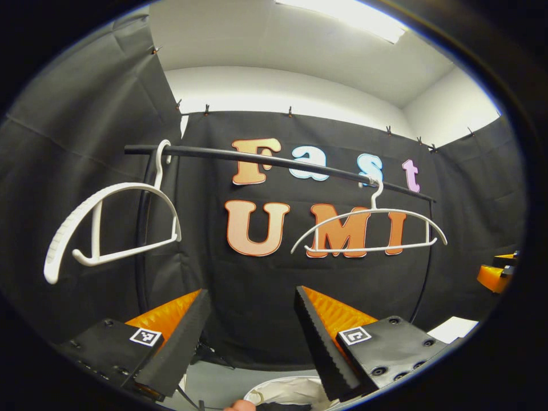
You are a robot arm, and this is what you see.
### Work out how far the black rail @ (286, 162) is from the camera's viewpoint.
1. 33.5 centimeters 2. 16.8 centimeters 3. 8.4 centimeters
1

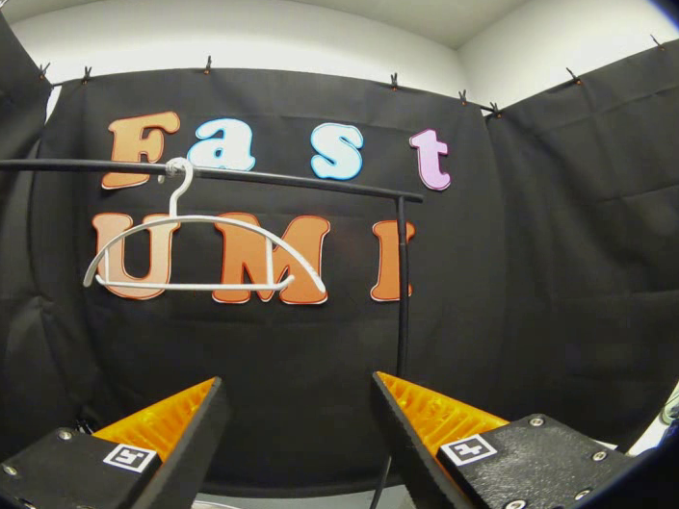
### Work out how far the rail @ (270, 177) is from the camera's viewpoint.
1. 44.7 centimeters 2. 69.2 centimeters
1

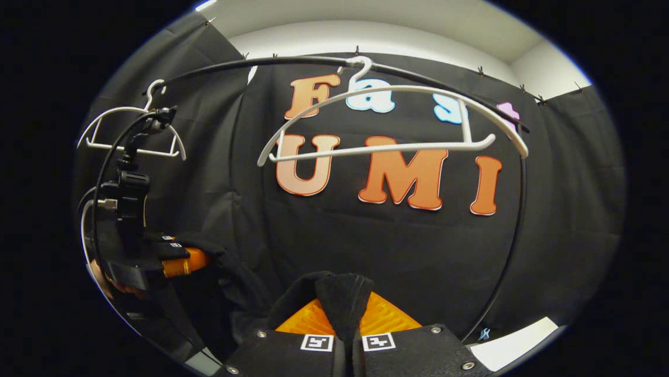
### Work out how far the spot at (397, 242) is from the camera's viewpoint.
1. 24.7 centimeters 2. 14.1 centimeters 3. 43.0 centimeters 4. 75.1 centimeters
4

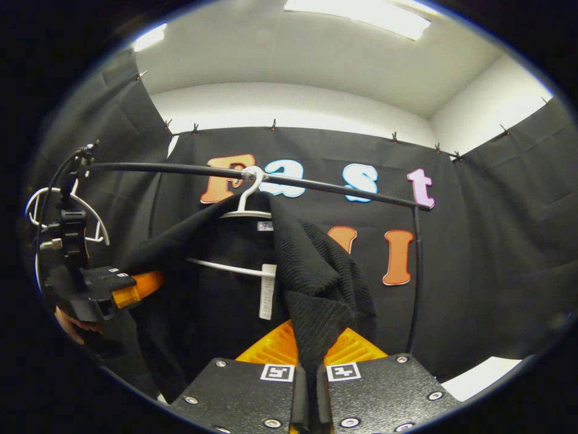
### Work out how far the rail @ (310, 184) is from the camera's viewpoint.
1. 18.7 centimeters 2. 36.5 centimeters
2

